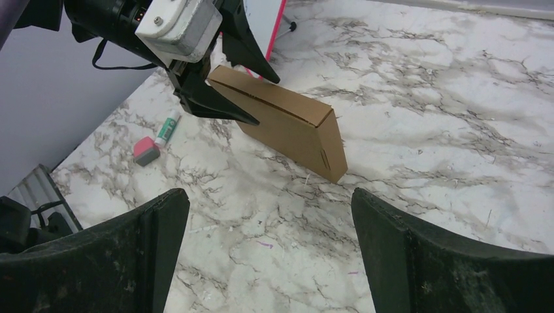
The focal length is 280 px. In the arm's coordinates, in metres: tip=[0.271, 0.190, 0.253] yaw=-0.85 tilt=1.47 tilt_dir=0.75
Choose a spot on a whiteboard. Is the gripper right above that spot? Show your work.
Whiteboard: pixel (262, 19)
Going straight down, the gripper lands at: (337, 280)
Offset right in the image: about -0.064 m
Offset up in the image: about 0.405 m
Image right, in the arm's axes = (cos(yaw), sin(yaw)) = (cos(-0.85), sin(-0.85)) = (0.660, -0.751)
Image up, in the arm's axes = (-sin(yaw), cos(yaw)) = (0.751, 0.660)
Move = offset right * image right + offset up * image up = -0.064 * (0.660, -0.751) + 0.405 * (0.751, 0.660) = (0.262, 0.315) m
Target = tip + move = (0.271, 0.190) + (0.262, 0.315) = (0.533, 0.505) m
Distance to move = sqrt(0.262^2 + 0.315^2) = 0.410 m
Lined up (within 0.02 m)? 0.410 >= 0.02, so no
